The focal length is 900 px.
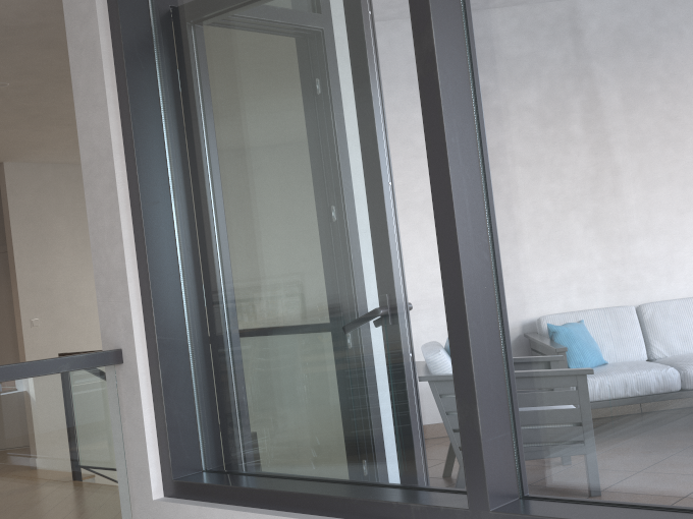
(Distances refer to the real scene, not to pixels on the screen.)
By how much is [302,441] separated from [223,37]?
1255 mm

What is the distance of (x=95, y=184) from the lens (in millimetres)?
3026

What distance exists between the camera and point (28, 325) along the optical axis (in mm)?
7834

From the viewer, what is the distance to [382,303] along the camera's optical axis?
7.91 feet

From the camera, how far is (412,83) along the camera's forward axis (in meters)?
2.31

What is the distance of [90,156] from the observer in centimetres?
304

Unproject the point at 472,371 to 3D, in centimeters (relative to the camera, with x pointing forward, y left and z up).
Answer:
(207, -29, -26)

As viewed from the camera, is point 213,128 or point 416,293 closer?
point 416,293

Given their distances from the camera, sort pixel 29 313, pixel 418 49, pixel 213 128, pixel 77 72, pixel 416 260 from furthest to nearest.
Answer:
pixel 29 313 > pixel 77 72 > pixel 213 128 > pixel 416 260 > pixel 418 49

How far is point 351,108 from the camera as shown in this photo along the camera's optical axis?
2.45 meters

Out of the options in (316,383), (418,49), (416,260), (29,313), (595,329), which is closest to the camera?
(595,329)

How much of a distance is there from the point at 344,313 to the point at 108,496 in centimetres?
106

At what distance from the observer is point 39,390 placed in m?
2.77

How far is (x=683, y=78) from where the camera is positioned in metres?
1.84

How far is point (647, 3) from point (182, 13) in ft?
5.15

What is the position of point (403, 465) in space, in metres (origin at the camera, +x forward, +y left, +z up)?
(2.39, -0.15, -0.55)

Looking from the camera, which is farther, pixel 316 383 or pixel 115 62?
pixel 115 62

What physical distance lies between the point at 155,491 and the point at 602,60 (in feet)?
6.28

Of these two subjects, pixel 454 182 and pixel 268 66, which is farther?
pixel 268 66

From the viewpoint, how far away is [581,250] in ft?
6.60

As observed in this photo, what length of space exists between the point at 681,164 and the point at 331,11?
1.07 metres

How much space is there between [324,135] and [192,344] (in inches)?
35.4

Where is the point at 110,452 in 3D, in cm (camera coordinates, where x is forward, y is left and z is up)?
(292, 77, -63)
